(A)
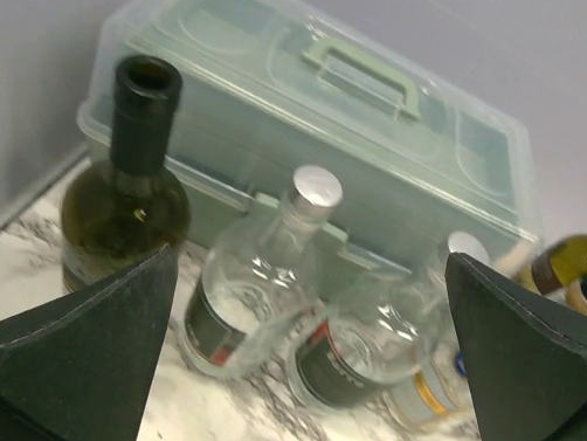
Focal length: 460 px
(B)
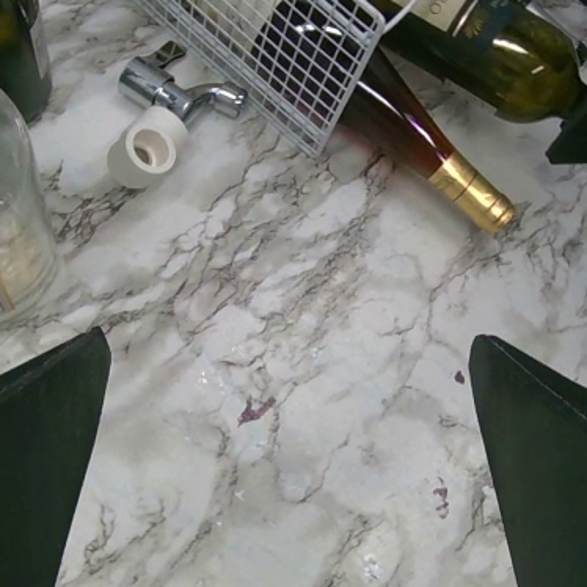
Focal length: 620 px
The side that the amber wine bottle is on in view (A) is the left.
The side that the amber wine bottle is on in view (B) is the right.
